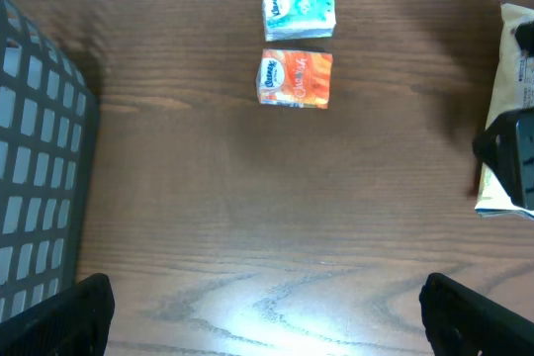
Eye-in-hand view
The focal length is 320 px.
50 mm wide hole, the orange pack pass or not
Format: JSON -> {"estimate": false}
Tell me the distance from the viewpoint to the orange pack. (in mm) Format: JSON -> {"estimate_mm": 328}
